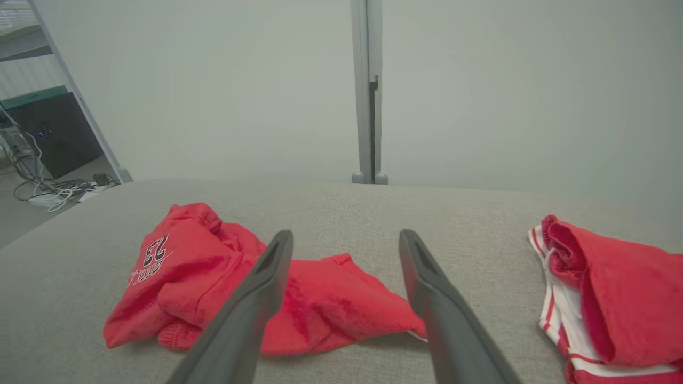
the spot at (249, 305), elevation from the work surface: 16.2 centimeters
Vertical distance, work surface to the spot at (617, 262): 4.0 centimeters
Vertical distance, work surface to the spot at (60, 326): 0.0 centimeters
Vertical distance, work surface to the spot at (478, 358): 15.9 centimeters
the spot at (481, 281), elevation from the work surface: 0.0 centimeters
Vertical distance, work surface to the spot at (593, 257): 4.6 centimeters
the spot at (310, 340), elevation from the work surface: 3.0 centimeters
